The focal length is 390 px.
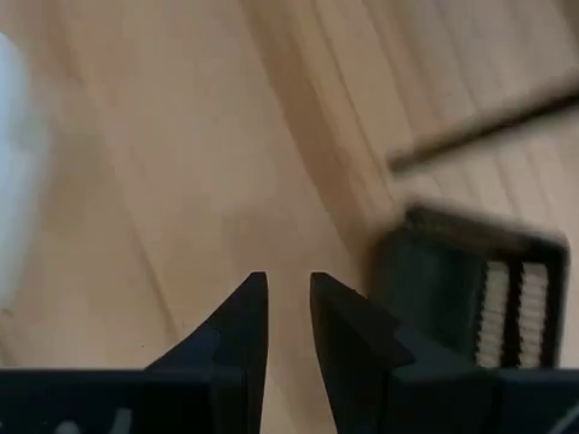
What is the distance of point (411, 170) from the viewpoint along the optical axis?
285 millimetres

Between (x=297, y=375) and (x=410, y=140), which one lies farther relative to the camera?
(x=410, y=140)

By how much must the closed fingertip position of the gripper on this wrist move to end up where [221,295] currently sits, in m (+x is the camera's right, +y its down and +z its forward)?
(-0.044, 0.029, 0.129)

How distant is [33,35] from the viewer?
21.9cm

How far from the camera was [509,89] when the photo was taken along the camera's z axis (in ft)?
1.03

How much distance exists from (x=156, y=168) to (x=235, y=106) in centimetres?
6.4

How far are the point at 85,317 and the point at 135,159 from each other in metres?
0.10

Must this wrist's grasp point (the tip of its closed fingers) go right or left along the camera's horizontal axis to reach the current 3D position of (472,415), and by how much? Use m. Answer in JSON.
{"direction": "right", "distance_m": 0.019}

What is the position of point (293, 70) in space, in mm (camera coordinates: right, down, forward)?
(2, -98, 264)

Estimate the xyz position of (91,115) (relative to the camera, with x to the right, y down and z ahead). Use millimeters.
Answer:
(-119, -61, 224)

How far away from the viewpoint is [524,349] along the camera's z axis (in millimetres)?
257

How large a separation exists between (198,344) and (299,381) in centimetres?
20.3

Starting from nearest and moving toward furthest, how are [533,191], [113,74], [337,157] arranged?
1. [113,74]
2. [337,157]
3. [533,191]

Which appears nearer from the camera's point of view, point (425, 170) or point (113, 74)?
point (113, 74)

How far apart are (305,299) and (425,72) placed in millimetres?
186

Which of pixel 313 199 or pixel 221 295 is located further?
pixel 313 199

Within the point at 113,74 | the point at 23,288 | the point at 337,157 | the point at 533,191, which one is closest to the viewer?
the point at 23,288

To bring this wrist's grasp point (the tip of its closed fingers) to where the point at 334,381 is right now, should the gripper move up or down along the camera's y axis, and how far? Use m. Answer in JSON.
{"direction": "down", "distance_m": 0.018}

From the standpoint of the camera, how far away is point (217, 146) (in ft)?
0.80

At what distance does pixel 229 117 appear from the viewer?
0.25m

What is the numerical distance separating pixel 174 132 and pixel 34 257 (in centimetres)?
10.9

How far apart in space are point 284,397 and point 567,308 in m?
0.23

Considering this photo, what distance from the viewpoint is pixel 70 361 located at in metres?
0.21

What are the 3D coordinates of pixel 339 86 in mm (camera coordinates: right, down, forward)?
(34, -90, 273)

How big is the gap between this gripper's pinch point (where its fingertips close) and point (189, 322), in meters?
0.14

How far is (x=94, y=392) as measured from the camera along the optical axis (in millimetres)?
33

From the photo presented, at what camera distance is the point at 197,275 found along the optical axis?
23.5 cm
